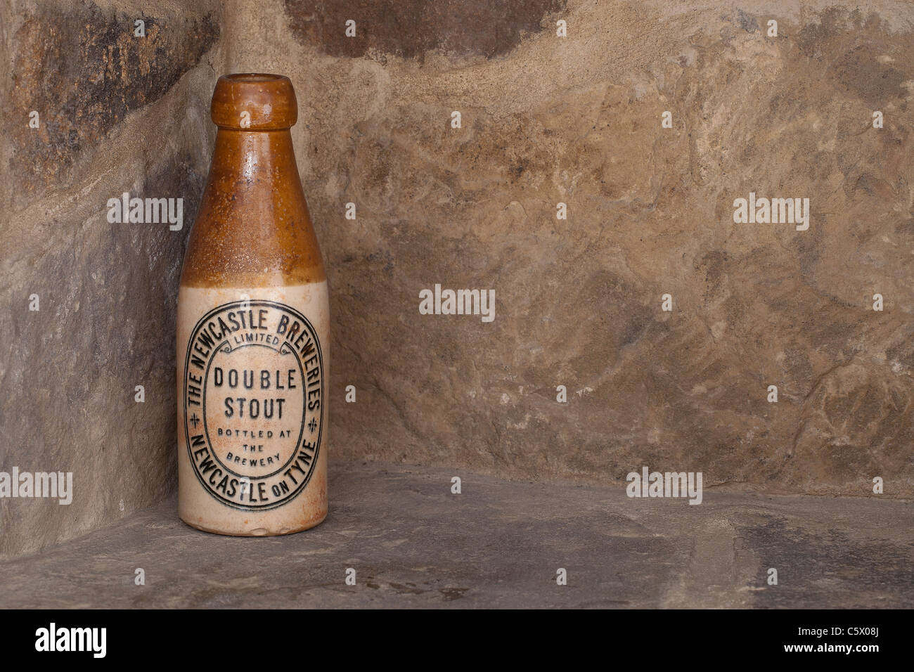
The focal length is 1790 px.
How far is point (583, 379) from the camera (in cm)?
91.2
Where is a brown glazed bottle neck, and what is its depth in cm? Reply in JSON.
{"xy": [252, 216], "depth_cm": 83.8}
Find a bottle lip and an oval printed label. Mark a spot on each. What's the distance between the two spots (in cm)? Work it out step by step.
Bottle lip: at (254, 102), depth ~ 83.4 cm
Oval printed label: at (253, 402), depth ~ 83.7 cm
Gap across the image ~ 14.0 cm
Depth gap = 83.7 - 83.4 = 0.3 cm
Distance = sqrt(gap across the image**2 + depth gap**2) = sqrt(14.0**2 + 0.3**2) = 14.0 cm
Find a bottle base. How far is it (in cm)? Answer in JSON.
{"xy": [255, 531], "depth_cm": 84.6}
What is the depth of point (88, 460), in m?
0.836
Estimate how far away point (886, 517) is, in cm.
88.0
